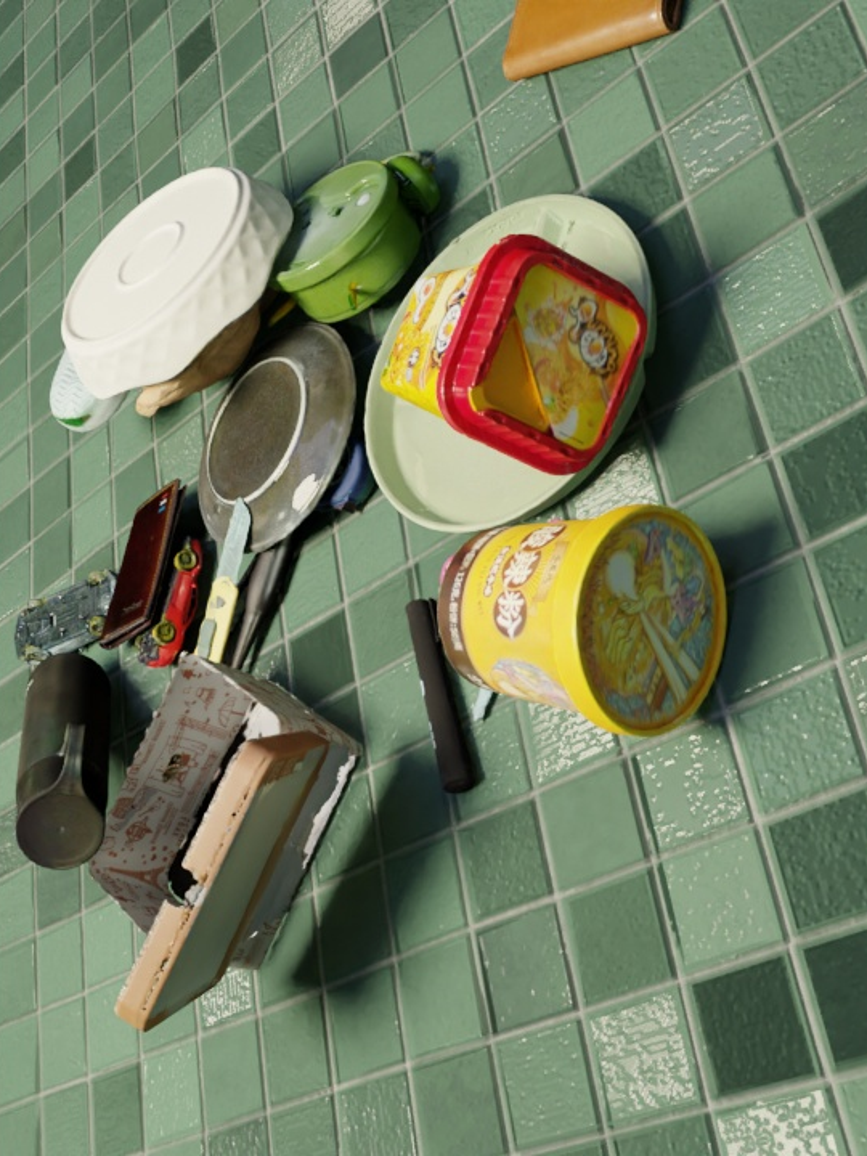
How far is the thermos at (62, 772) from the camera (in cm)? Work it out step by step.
Opposite edges: (69, 650), (60, 869)
True span across the view ≈ 16.0 cm
Span in the image = √((69 - 60)² + (869 - 650)²) = 219 px
Focal length ≈ 1470 px
Distance = focal length · true span / span in the image = 1470 · 16.0 / 219 = 107.4 cm
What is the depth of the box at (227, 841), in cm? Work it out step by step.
Opposite edges: (277, 683), (124, 1023)
True span across the view ≈ 23.6 cm
Span in the image = √((277 - 124)² + (1023 - 683)²) = 373 px
Distance = focal length · true span / span in the image = 1470 · 23.6 / 373 = 93.0 cm
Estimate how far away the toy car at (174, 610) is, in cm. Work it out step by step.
Opposite edges: (200, 541), (144, 665)
True span across the view ≈ 10.5 cm
Span in the image = √((200 - 144)² + (665 - 541)²) = 136 px
Distance = focal length · true span / span in the image = 1470 · 10.5 / 136 = 113.5 cm
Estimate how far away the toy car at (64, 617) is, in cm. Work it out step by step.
Opposite edges: (14, 642), (113, 593)
True span across the view ≈ 9.3 cm
Span in the image = √((113 - 14)² + (642 - 593)²) = 110 px
Distance = focal length · true span / span in the image = 1470 · 9.3 / 110 = 124.3 cm
